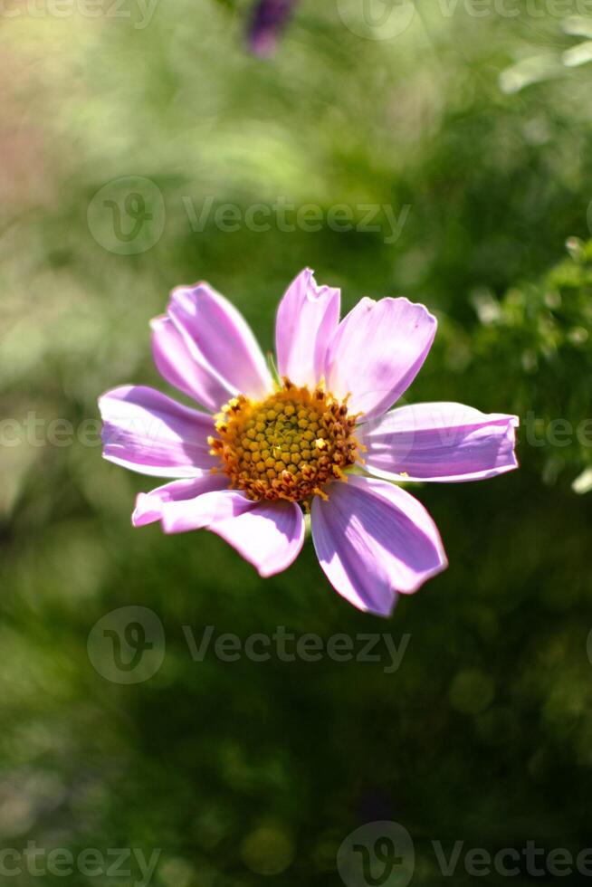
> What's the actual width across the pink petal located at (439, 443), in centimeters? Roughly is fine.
1
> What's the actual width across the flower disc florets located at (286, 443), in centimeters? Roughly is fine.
2
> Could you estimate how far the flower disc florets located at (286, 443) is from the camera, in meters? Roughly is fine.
0.19
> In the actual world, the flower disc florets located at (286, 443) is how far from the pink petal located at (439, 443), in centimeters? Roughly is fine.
2
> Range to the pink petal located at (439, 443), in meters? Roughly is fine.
0.18
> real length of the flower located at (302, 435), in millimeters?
61
